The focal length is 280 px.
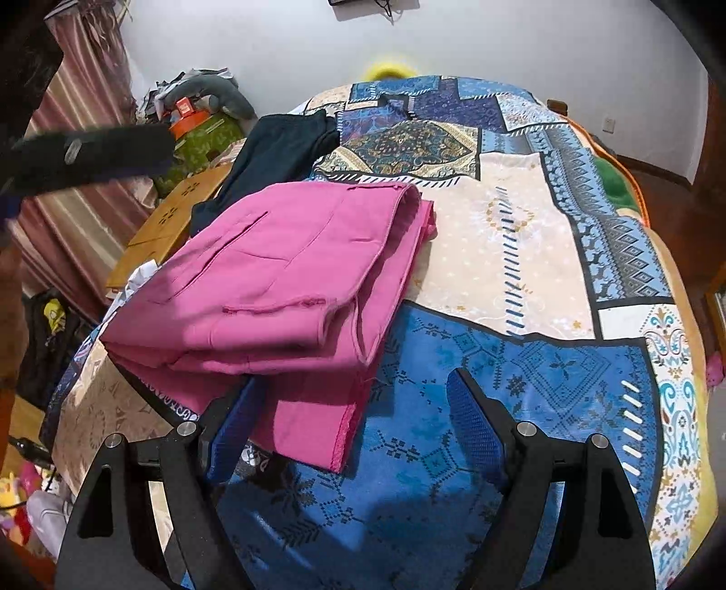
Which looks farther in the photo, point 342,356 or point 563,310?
point 563,310

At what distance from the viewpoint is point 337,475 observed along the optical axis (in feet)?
0.346

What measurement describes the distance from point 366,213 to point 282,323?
0.397 ft

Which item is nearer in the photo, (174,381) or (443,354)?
(174,381)

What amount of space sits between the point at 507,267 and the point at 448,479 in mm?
177

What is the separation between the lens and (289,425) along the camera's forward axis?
0.112 m

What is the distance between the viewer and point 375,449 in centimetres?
11.4

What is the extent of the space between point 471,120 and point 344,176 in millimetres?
329

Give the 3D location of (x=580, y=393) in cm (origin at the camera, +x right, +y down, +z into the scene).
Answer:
(13.2, 5.4, 11.8)

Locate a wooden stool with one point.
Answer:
(173, 218)

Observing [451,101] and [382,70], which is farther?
[382,70]

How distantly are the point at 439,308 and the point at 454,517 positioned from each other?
5.27 inches

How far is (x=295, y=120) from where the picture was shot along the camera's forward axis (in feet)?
1.636

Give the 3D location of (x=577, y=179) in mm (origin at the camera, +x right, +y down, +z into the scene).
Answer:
(291, -160, 253)

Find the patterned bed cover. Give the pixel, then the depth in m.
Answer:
[522, 254], 0.213 m

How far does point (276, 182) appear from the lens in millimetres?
374

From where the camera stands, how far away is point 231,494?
0.095 meters

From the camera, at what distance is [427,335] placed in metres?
0.159

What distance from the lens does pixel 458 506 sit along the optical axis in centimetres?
9.4
